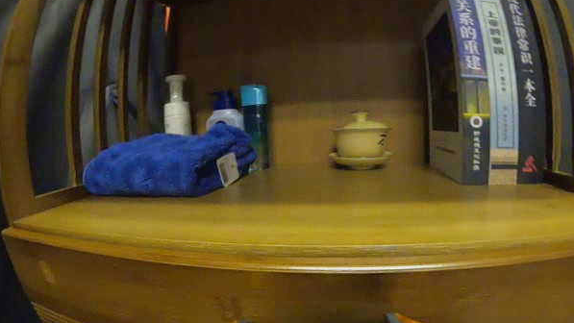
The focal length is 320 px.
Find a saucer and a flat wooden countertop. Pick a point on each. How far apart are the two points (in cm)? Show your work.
Saucer: at (360, 164), depth ≈ 41.8 cm
Flat wooden countertop: at (325, 219), depth ≈ 20.2 cm
Difference in the image plane ≈ 8.6 cm
Depth difference = 41.8 − 20.2 = 21.6 cm
Distance = √(difference in the image plane² + depth difference²) = √(8.6² + 21.6²) = 23.2 cm
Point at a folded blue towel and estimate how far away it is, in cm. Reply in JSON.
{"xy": [168, 165], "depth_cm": 27.8}
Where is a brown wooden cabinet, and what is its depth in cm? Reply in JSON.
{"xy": [123, 291], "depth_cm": 16.3}
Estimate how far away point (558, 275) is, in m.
0.130
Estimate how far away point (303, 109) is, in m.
0.520
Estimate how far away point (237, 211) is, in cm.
23.0
